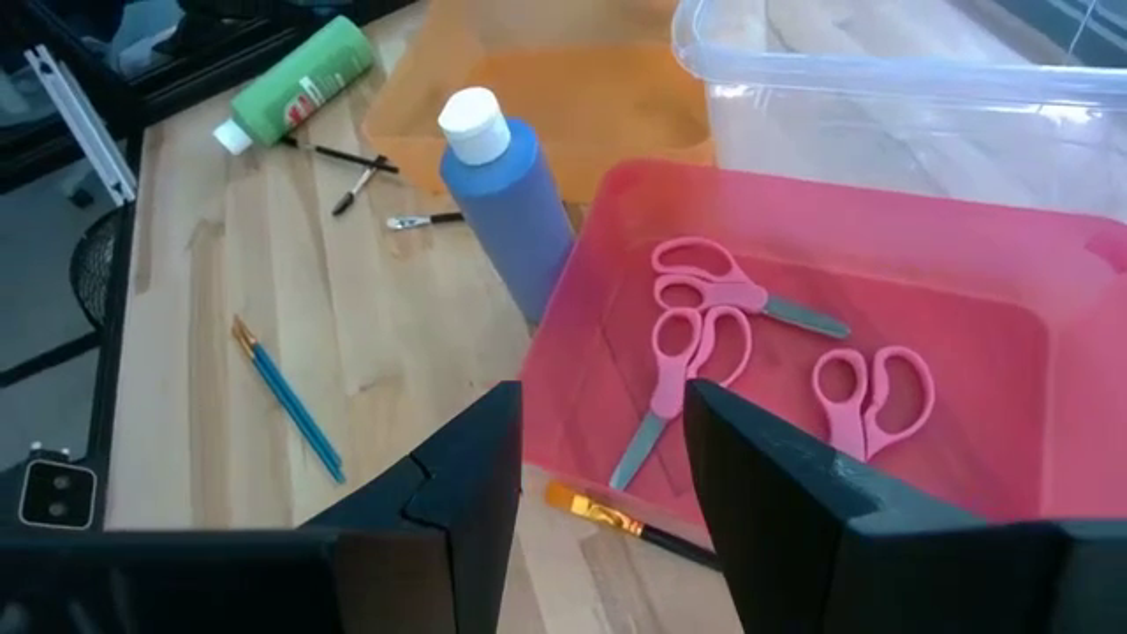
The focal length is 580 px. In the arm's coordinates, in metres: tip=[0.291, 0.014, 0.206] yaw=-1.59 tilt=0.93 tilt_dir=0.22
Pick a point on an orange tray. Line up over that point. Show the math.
Orange tray: at (581, 97)
Where the gripper would land: (709, 561)
Error right in the image ≈ -0.057 m
Error up in the image ≈ 0.357 m
Image right, in the arm's axes = (cos(yaw), sin(yaw)) = (cos(-1.59), sin(-1.59)) = (-0.019, -1.000)
Image up, in the arm's axes = (-sin(yaw), cos(yaw)) = (1.000, -0.019)
Move = error right × image right + error up × image up = -0.057 × (-0.019, -1.000) + 0.357 × (1.000, -0.019) = (0.358, 0.050) m
New position = tip + move = (0.291, 0.014) + (0.358, 0.050) = (0.649, 0.064) m
Distance to move = √(0.358² + 0.050²) = 0.361 m
Already lined up (within 0.02 m)? 0.361 ≥ 0.02, so no
